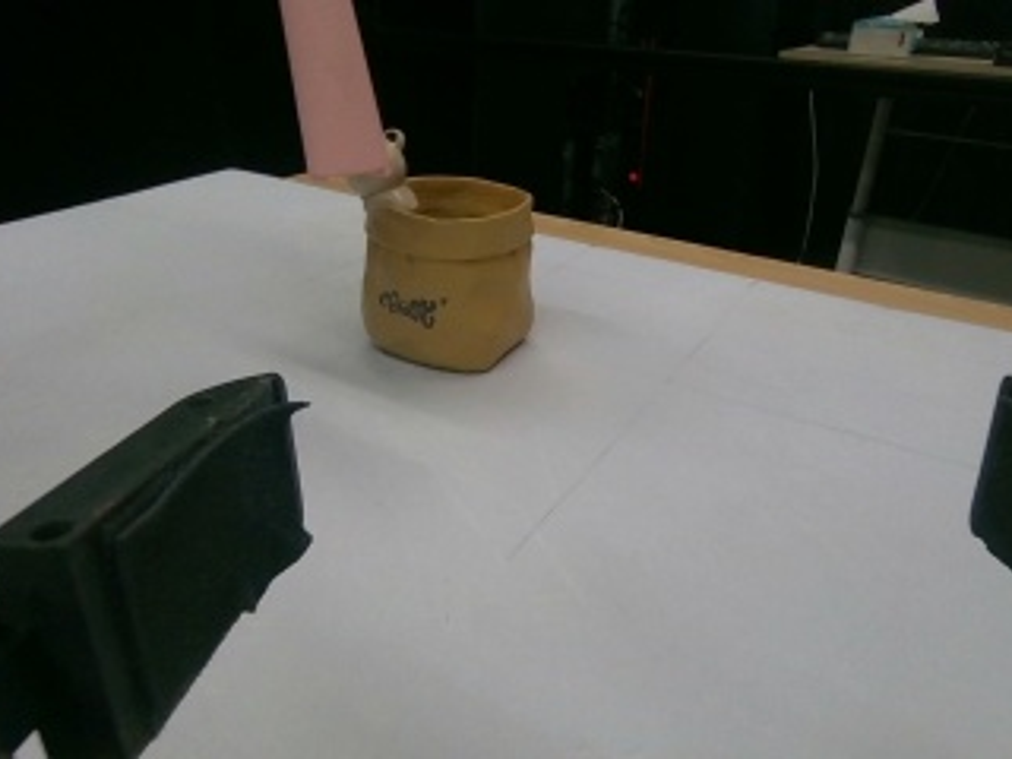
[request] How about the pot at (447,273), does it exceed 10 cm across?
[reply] Nope.
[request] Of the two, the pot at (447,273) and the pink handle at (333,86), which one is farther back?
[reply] The pot is the farther one.
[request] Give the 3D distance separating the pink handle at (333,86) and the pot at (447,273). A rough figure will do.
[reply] ~0.09 m
